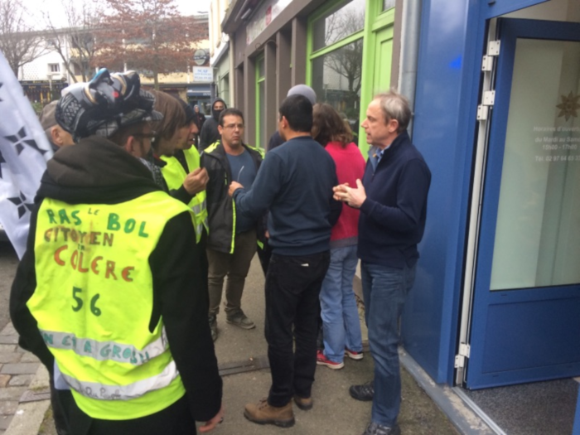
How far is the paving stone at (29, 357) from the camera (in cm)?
383.2
